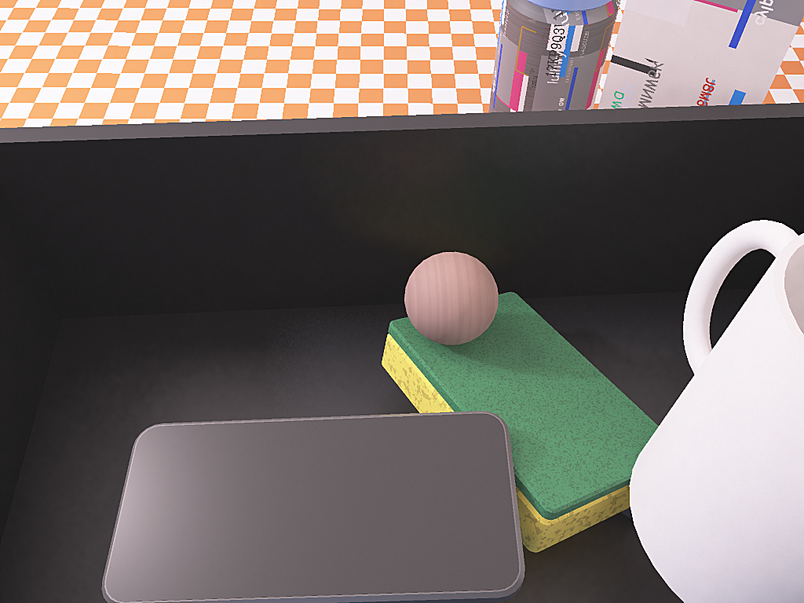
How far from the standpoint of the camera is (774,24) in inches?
11.81

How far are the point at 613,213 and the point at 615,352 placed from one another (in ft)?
0.241

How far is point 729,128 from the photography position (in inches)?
12.41

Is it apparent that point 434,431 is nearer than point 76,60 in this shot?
Yes

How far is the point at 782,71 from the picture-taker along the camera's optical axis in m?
0.535

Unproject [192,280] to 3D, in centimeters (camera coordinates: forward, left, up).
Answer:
(37.1, 10.5, 1.0)

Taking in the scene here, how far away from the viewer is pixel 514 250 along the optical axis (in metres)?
0.368

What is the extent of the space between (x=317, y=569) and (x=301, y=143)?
0.548 ft

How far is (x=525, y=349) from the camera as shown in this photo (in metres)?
0.328

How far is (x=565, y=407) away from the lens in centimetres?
30.2

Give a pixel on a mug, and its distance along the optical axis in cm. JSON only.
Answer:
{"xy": [733, 439], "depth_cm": 21.1}

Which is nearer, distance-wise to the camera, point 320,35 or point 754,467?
point 754,467

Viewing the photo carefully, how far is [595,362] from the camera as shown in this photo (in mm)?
375

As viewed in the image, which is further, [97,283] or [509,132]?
[97,283]

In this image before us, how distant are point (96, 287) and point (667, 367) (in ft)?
0.952

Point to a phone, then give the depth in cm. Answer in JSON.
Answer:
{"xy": [319, 512], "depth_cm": 25.9}

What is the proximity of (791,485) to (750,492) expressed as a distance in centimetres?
1.4

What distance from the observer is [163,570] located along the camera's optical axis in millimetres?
250

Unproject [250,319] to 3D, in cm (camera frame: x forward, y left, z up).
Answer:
(39.0, 8.0, -0.9)
